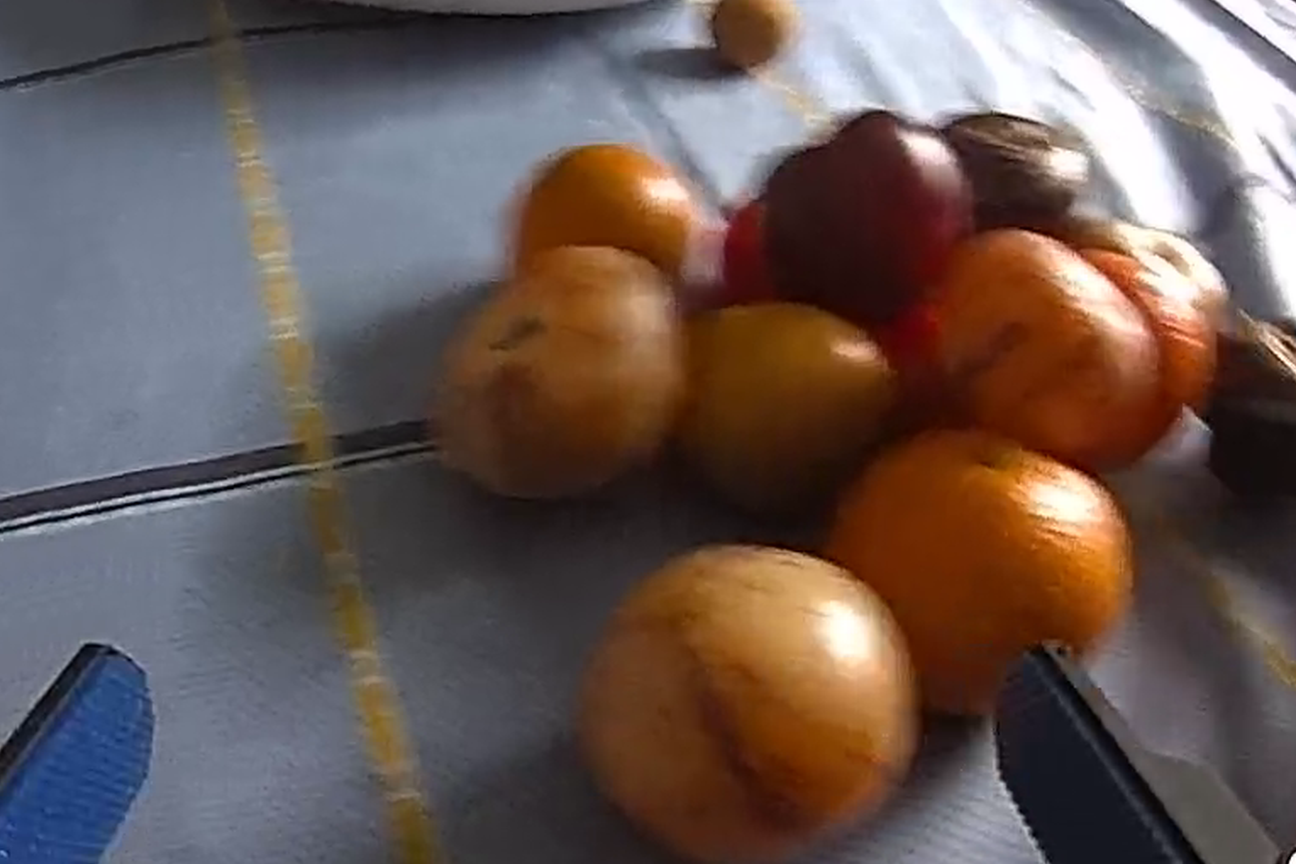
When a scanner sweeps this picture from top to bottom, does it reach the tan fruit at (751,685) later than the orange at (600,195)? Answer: Yes.
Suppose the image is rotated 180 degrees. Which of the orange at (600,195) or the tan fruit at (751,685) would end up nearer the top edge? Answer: The tan fruit.
